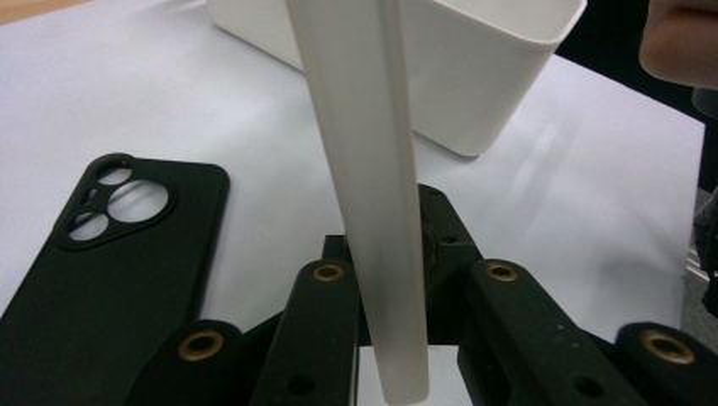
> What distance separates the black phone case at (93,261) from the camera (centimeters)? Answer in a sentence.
Looking through the camera, the black phone case at (93,261) is about 17.1 centimeters away.
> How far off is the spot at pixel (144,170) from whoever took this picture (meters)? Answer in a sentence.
The camera is separated from the spot at pixel (144,170) by 0.206 meters.
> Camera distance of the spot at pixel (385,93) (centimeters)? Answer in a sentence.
The spot at pixel (385,93) has a depth from the camera of 5.2 centimeters.
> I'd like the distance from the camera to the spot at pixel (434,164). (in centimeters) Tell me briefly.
The spot at pixel (434,164) sits 25.7 centimeters from the camera.
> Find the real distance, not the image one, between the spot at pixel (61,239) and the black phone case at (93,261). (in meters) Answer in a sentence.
A straight line from the spot at pixel (61,239) to the black phone case at (93,261) would be 0.021 meters long.
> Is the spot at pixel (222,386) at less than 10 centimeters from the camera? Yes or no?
yes
